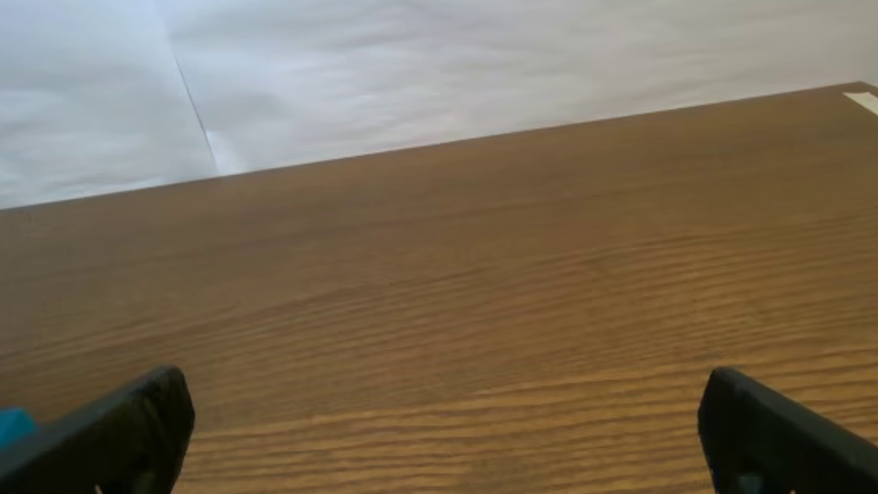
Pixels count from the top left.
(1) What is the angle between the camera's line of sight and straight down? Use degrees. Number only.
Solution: 56
